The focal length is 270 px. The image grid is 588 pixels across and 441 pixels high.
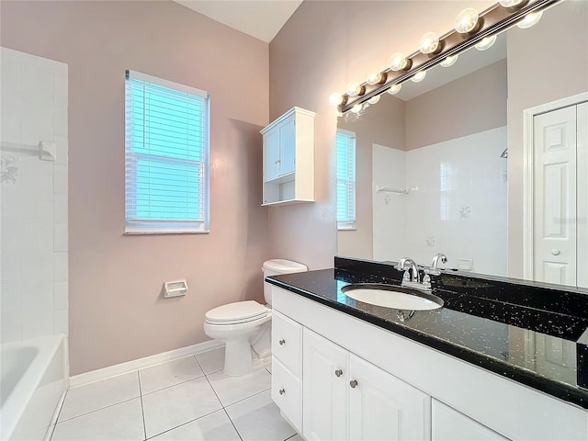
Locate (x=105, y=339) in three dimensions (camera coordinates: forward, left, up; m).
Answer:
(1.93, 1.35, -0.85)

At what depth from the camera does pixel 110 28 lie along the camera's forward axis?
1.95m

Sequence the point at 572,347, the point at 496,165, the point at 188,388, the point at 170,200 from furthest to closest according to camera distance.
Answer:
the point at 170,200 → the point at 188,388 → the point at 496,165 → the point at 572,347

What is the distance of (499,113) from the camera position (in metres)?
1.06

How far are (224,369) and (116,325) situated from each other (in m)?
0.86

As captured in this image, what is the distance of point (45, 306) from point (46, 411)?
65 centimetres

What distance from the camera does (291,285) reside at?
4.26ft

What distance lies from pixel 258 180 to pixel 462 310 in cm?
205

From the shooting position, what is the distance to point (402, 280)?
4.39 ft

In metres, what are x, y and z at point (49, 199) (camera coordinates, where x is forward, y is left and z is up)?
(1.74, 1.59, 0.13)

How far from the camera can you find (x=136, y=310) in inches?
80.4

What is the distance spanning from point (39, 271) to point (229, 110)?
184cm

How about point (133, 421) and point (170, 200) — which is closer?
point (133, 421)

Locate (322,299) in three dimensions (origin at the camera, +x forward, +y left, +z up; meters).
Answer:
(1.09, -0.11, -0.32)

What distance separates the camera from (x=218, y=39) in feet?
7.91

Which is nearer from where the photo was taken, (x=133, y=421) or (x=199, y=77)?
(x=133, y=421)

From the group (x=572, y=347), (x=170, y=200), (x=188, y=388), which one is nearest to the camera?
(x=572, y=347)

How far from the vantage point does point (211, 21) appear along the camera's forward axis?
2.38 meters

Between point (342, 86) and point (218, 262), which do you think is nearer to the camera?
point (342, 86)

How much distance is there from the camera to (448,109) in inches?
49.4

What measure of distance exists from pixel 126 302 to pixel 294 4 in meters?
2.72

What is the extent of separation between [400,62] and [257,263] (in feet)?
6.42

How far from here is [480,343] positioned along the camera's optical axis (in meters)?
0.67
